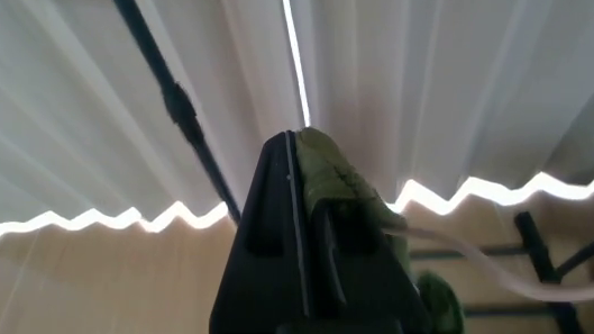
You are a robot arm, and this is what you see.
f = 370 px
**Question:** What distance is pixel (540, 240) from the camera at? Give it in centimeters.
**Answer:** 114.5cm.

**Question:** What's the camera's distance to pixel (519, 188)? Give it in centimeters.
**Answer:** 124.2cm.

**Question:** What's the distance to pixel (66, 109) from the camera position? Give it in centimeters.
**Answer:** 85.2cm.

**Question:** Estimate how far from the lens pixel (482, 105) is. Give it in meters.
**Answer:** 0.921m.

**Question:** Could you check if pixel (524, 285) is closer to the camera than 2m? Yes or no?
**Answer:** Yes.

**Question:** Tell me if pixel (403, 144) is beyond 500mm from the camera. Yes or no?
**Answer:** Yes.

